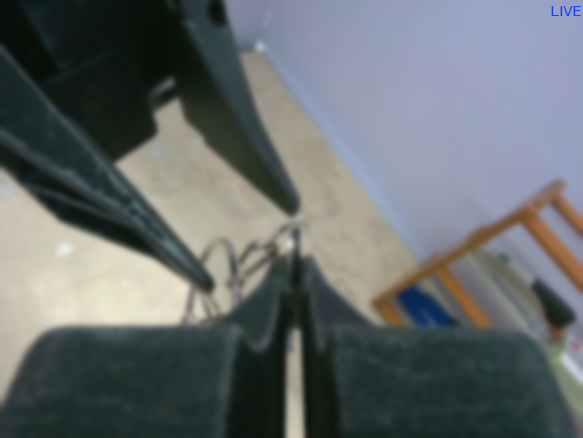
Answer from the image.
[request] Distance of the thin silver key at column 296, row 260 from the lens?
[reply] 13.5 cm
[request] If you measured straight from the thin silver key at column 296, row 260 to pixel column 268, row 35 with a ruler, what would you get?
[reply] 86.0 cm
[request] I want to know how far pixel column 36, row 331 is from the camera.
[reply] 39.0 cm
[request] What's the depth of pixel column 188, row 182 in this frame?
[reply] 57.3 cm
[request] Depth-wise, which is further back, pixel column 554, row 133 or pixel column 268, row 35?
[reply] Pixel column 268, row 35
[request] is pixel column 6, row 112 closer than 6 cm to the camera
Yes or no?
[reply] No
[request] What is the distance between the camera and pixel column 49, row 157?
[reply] 10.2 cm
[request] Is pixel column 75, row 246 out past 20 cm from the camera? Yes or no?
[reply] Yes
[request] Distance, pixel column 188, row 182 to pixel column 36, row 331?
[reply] 28.4 cm
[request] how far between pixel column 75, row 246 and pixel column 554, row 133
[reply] 66.9 cm
